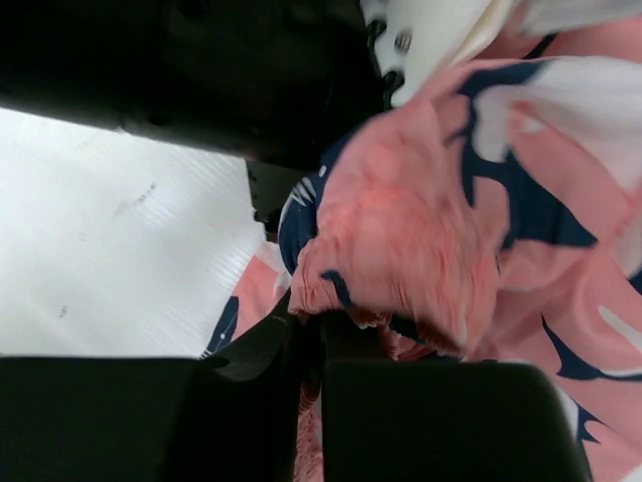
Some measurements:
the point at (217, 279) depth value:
29 centimeters
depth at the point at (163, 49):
9 centimeters
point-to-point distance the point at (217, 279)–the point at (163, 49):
21 centimeters
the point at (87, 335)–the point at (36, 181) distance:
13 centimeters
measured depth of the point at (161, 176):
28 centimeters
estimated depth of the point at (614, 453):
21 centimeters
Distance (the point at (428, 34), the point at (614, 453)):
24 centimeters
